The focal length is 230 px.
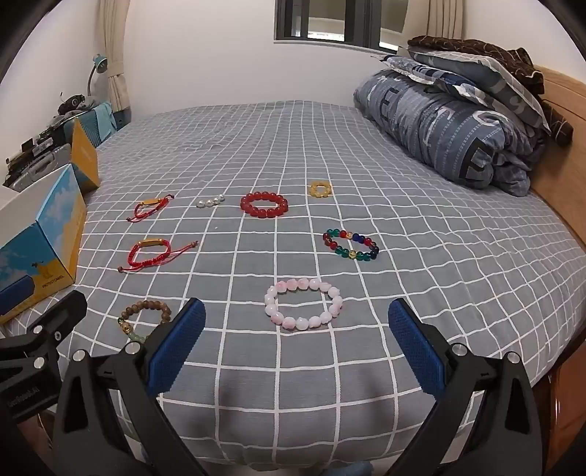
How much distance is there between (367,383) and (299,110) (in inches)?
44.32

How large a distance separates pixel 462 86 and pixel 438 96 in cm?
16.1

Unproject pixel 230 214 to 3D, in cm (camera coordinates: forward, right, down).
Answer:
(33.6, -10.7, -3.7)

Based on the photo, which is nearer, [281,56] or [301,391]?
[301,391]

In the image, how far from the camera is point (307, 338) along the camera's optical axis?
0.620 feet

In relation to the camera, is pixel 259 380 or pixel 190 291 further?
pixel 190 291

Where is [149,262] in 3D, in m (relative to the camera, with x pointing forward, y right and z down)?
(0.241, -0.191, 0.031)

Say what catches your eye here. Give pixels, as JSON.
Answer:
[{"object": "wooden headboard", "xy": [560, 153]}, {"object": "small yellow bead ring", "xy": [320, 189]}, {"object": "multicolour bead bracelet", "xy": [351, 244]}, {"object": "red bead bracelet", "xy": [263, 205]}, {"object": "pink bead bracelet", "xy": [304, 303]}]

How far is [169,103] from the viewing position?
40.23 inches

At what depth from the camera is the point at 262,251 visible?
278 millimetres

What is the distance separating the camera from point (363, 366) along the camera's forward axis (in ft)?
0.54

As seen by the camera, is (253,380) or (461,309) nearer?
(253,380)

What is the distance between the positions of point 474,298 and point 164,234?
437mm

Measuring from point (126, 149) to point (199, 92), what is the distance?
22.67 inches

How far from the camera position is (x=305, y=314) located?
21.2cm

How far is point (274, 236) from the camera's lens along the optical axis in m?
0.30

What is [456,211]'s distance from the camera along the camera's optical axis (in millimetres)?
368

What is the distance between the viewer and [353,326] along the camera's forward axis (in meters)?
0.20
